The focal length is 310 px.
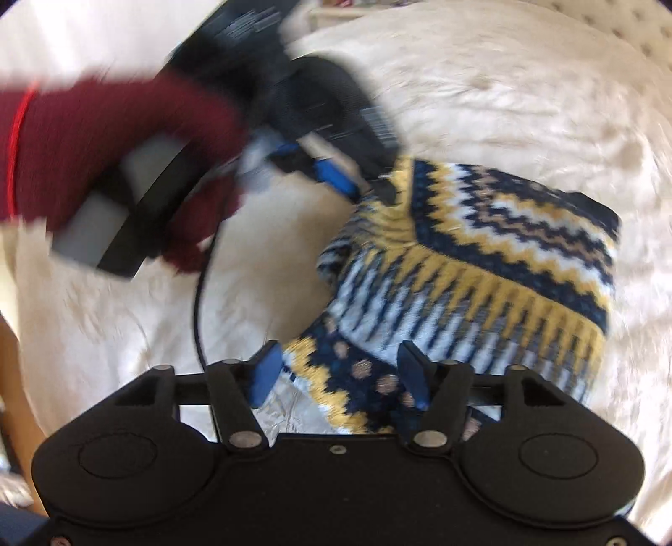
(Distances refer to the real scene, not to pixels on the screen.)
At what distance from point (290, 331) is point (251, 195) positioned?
6.34 inches

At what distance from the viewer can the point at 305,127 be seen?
0.517ft

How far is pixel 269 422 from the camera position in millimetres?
176

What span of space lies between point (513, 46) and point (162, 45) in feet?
4.240

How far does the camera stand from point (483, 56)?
51.3 centimetres

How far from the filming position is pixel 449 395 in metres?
0.074

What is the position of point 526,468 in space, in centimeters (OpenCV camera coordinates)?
(3.5, 3.6, 4.3)

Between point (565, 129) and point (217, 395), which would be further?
point (565, 129)

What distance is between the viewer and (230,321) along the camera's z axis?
22.9 cm

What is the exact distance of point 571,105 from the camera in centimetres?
39.7

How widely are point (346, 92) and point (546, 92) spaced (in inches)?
21.38

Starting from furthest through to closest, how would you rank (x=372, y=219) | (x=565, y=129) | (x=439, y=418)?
(x=565, y=129)
(x=372, y=219)
(x=439, y=418)

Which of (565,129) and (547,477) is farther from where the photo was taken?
(565,129)

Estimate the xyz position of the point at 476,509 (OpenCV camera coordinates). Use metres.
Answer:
(0.022, 0.038, 0.037)

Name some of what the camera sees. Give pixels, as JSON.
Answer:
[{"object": "black cable", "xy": [199, 294]}, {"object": "tufted headboard", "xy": [608, 25]}]

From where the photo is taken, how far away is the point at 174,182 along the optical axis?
10.1 cm

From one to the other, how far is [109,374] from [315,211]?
9.91 inches

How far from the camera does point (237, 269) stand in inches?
10.17
